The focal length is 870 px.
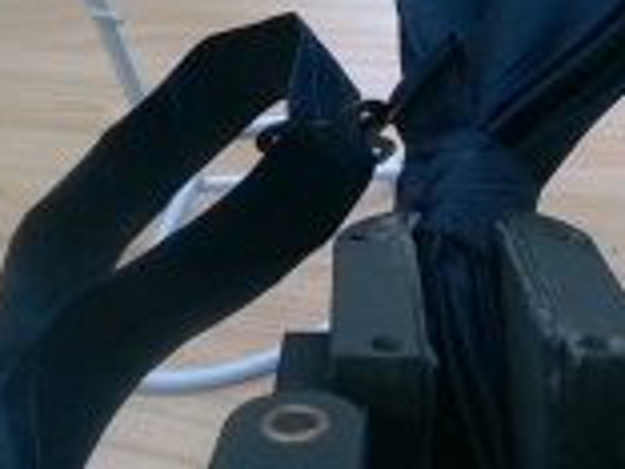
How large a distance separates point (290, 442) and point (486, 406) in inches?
1.02

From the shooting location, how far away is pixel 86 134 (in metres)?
0.39

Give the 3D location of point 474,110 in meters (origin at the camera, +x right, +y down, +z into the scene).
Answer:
(0.020, -0.015, 0.107)

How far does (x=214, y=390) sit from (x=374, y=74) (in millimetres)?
172

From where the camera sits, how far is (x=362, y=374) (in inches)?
2.89

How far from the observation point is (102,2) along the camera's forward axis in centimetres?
25.5

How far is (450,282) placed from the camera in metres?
0.09

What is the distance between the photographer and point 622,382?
0.07 m

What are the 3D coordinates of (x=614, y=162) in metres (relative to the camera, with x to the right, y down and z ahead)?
(0.104, -0.025, 0.292)

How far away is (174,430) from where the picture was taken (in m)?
0.25

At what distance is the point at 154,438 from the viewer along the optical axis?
249 mm

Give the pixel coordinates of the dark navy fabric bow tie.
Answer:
[542,6]

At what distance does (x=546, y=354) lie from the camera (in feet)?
0.24
